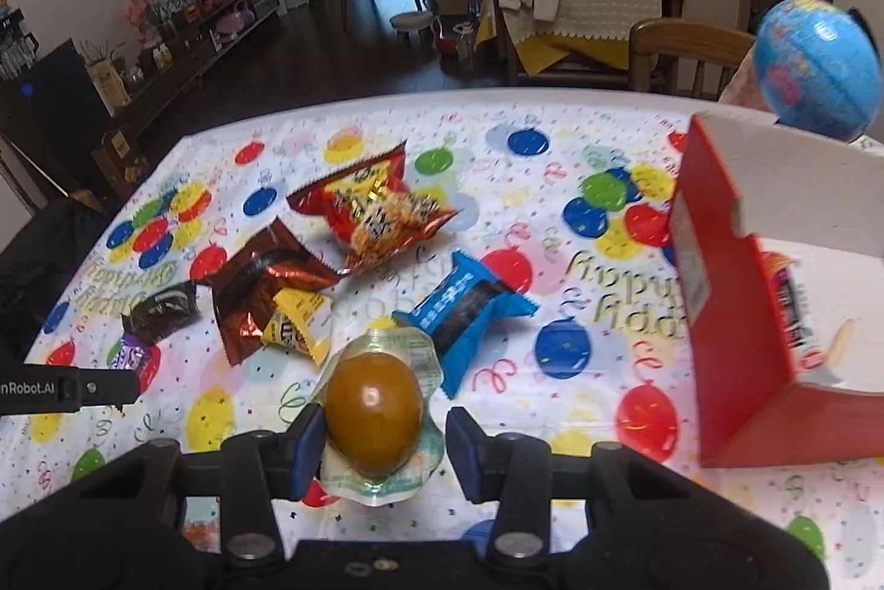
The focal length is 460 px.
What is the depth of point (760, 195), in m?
0.265
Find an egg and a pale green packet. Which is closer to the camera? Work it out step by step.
Egg: pixel (371, 401), depth ≈ 13.8 cm
Pale green packet: pixel (412, 346), depth ≈ 15.9 cm
Comparison: 13.8 < 15.9
Answer: egg
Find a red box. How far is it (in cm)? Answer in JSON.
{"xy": [750, 181], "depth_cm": 25.9}
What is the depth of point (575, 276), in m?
0.311
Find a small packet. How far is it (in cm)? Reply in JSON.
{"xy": [168, 310], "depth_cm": 34.4}
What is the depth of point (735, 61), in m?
0.550
